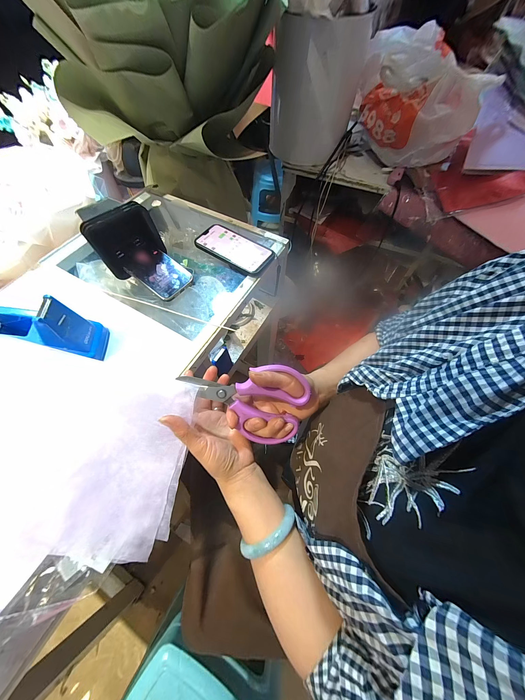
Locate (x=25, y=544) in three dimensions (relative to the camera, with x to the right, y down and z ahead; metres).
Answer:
(-0.234, 0.192, 0.228)

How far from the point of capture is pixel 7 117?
0.89m

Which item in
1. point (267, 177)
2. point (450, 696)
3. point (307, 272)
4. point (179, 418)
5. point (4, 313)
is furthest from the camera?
point (267, 177)

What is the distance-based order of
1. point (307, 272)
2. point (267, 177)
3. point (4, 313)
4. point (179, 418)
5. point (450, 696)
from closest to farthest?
1. point (450, 696)
2. point (179, 418)
3. point (4, 313)
4. point (307, 272)
5. point (267, 177)

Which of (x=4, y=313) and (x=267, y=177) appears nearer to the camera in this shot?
(x=4, y=313)

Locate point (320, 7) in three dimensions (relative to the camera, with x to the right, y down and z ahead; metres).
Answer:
(0.115, -0.678, 0.456)

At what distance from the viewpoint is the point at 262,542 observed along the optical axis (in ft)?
0.80

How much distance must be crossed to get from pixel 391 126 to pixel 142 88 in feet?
1.84

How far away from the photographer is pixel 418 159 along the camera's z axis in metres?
0.62

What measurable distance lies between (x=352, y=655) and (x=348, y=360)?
0.29m

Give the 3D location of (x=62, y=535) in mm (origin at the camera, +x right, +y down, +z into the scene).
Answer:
(-204, 189, 235)

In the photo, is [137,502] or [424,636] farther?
[137,502]

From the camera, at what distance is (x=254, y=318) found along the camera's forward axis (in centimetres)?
59.7

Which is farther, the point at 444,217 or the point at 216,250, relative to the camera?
the point at 444,217

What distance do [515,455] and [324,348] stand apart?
41.99 inches

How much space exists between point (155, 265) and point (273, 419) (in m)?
0.35

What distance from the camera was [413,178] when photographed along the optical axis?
0.64 m

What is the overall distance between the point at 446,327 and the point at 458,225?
60.2 cm

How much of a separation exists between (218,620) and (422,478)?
1.467 ft

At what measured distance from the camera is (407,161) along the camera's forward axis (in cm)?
62.8

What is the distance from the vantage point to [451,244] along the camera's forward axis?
24.98 inches

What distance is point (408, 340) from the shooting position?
0.810 feet

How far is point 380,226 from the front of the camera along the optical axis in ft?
2.39
